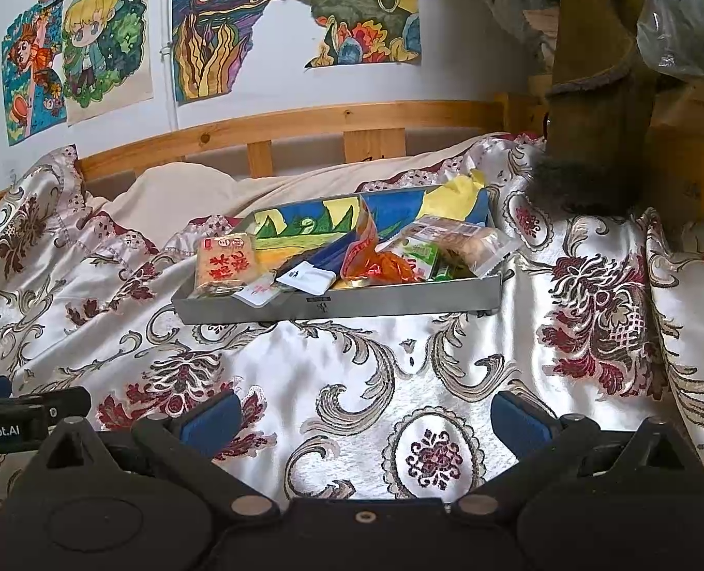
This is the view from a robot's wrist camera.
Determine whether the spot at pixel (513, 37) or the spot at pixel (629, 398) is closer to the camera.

spot at pixel (629, 398)

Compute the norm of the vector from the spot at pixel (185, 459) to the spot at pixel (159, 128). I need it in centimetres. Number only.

85.8

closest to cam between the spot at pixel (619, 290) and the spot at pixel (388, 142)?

spot at pixel (619, 290)

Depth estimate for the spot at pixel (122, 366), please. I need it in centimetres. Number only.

32.2

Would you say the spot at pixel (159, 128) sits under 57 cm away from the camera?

No

